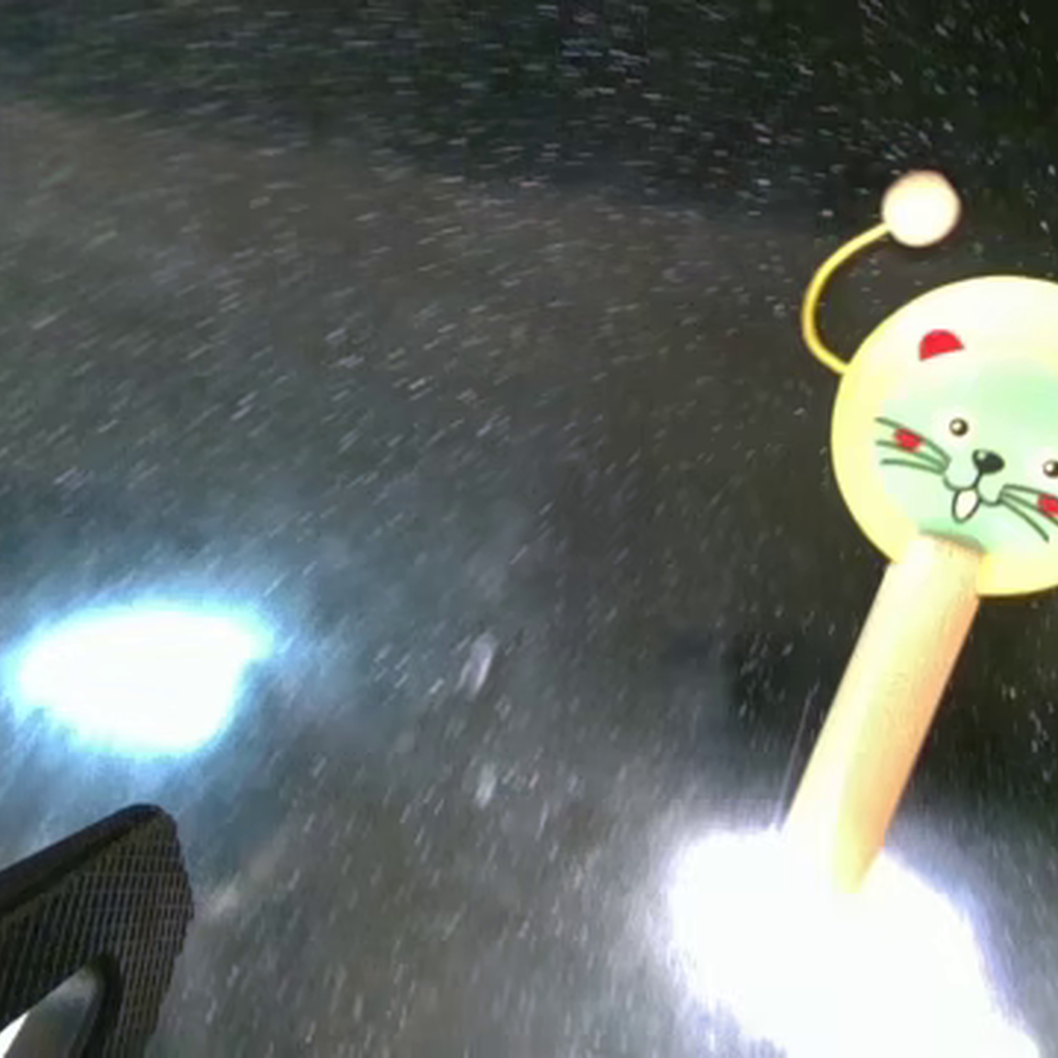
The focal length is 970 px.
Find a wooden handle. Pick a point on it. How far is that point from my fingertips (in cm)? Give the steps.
Where the fingertips would meet: pixel (647, 834), depth ≈ 9.9 cm
Wooden handle: pixel (921, 618), depth ≈ 14.5 cm
Ahead = object depth − fingertip depth = 14.5 − 9.9 = 4.6 cm
Right of the fingertips ≈ 4.1 cm
Down from the fingertips ≈ -1.8 cm
Straight-line distance = √(ahead² + right² + down²) = √(4.6² + 4.1² + (-1.8)²) = 6.4 cm
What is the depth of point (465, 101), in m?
0.18
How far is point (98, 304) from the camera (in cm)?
21.0
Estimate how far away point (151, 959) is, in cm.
9.5
